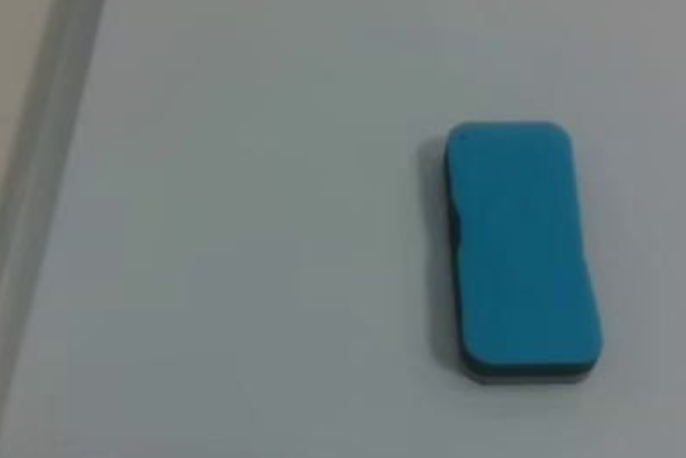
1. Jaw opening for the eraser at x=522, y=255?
Around 4.4 cm across.
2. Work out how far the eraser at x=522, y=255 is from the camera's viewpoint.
Roughly 35.0 cm from the viewpoint.
